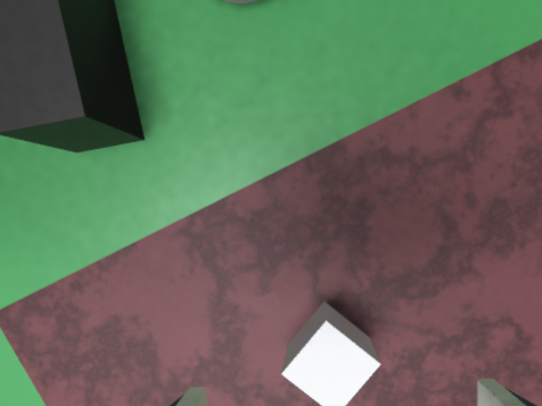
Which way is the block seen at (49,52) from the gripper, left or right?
left
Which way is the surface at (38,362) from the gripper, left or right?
left
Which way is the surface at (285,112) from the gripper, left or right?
left
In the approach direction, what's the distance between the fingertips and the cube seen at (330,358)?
8.8 cm
